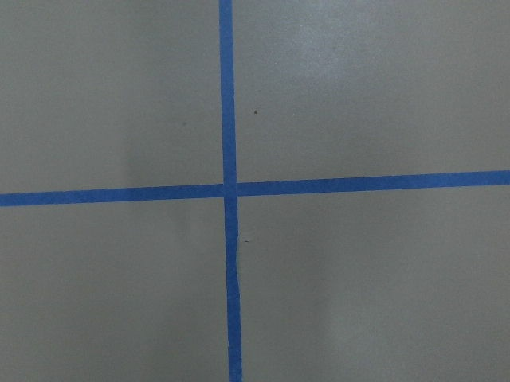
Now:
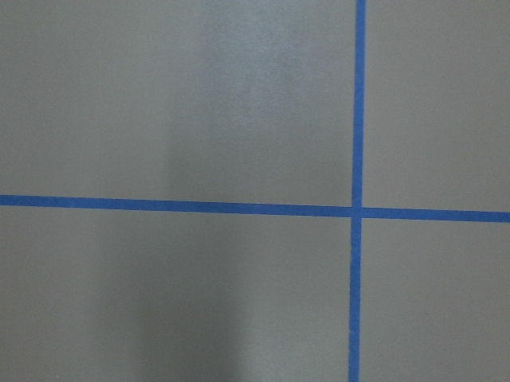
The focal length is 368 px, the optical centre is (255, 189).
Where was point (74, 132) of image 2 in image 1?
[396, 89]
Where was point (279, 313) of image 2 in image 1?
out of view
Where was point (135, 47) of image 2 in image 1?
out of view
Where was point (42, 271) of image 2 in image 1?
[380, 272]
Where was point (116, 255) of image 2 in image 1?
[476, 246]
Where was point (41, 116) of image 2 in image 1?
[348, 72]
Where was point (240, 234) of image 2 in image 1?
out of view
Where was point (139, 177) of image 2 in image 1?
[493, 141]
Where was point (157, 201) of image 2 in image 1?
out of view
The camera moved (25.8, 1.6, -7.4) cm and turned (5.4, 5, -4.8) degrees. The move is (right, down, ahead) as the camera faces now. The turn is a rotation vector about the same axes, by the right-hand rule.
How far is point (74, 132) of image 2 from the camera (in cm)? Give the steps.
Match in image 1: (396, 89)
Lens distortion: small
Corrected for the turn = (396, 89) rotated by (-5.4, -5, 4.8) degrees = (364, 138)
Disparity in x = 364 - 74 = 290 px
Pixels from centre = 364 - 255 = 109 px
Depth = (focal length * move right - pixels from centre * move ahead) / disparity = (368 * 25.8 - 109 * (-7.4)) / 290 = (9494.4 - (-806.6)) / 290 = 10301 / 290 = 35.5 cm
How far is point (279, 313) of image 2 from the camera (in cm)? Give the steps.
Match in image 1: out of view, so can't triangulate
Depth: about 33.7 cm
